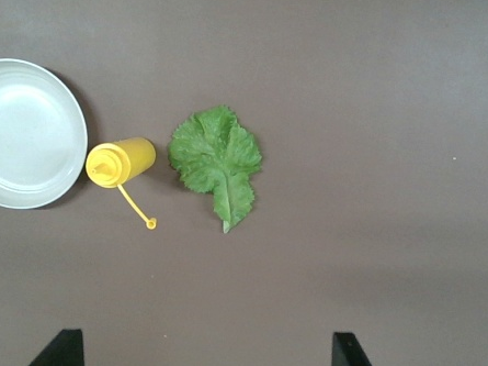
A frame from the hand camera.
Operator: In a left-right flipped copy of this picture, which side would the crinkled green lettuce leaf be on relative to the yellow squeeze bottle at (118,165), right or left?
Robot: Left
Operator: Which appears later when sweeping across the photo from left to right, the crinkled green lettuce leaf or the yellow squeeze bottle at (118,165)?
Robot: The crinkled green lettuce leaf
